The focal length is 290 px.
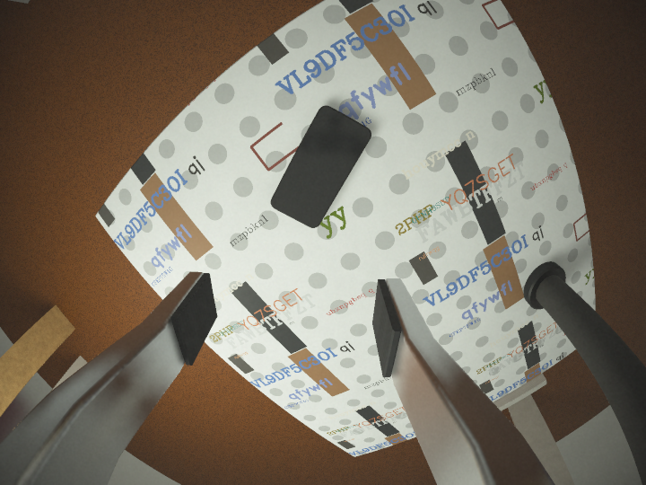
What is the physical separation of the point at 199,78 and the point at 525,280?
4.445 ft

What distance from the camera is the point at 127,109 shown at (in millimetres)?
1117

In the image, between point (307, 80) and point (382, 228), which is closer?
point (307, 80)

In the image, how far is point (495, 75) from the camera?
11.89 inches

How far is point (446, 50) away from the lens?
11.66 inches

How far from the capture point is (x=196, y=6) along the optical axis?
92.8 cm

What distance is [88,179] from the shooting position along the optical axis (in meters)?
1.262

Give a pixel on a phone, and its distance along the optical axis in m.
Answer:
[320, 166], 0.359 m

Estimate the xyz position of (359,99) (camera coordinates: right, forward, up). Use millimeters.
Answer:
(45, 331, 176)

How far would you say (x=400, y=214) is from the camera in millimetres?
388

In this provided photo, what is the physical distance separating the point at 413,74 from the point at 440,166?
4.94 inches

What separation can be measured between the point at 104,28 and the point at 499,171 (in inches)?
71.21

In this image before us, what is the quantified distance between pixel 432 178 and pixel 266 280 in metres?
0.281

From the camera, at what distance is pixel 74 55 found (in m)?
0.970

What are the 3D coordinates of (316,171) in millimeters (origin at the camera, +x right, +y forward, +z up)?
(-8, 362, 90)

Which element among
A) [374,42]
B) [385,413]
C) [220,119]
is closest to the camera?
[374,42]

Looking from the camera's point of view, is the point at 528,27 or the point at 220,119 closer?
the point at 220,119

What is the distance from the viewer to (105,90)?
1.070 meters
